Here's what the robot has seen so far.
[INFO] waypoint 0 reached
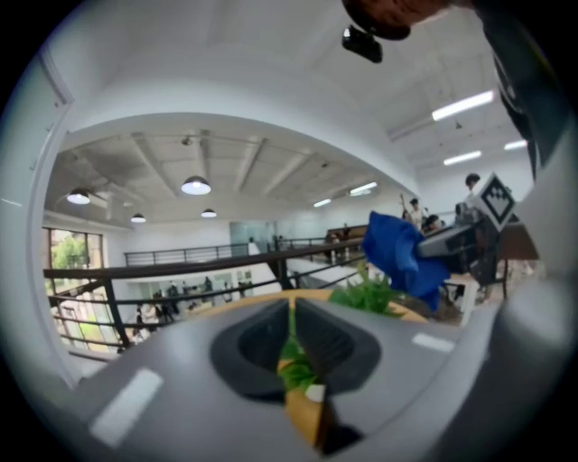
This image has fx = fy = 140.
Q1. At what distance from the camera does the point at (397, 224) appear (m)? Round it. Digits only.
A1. 0.19

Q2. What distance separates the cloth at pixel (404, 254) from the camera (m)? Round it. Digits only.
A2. 0.17

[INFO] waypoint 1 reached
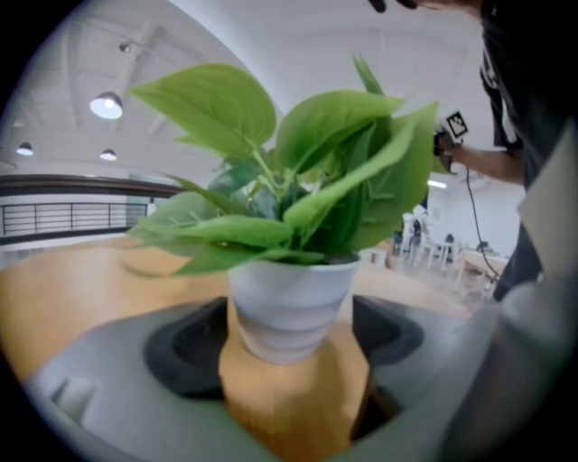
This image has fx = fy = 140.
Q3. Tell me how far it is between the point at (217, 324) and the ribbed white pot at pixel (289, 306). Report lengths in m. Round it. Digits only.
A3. 0.04

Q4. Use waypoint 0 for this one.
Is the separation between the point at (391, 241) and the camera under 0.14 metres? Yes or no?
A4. No

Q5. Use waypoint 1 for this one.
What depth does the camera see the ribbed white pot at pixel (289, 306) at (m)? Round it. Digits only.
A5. 0.07

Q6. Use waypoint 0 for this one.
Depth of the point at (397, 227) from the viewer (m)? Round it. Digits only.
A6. 0.18

